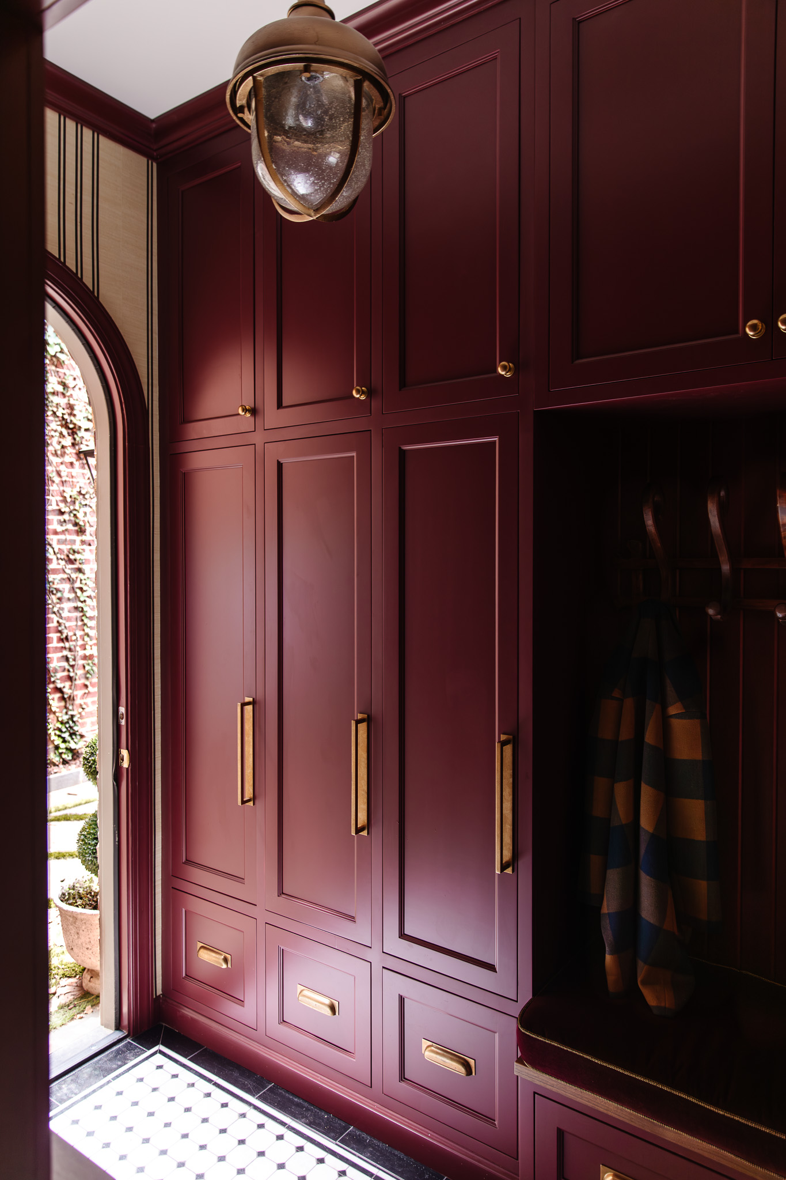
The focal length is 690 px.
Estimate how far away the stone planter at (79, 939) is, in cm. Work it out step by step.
Edge pixels: (76, 906), (97, 994)
Actual span ≈ 33.0 cm
Span in the image = √((97 − 76)² + (994 − 906)²) = 90 px
Depth = focal length × actual span ÷ span in the image = 690 × 33.0 ÷ 90 = 253.0 cm
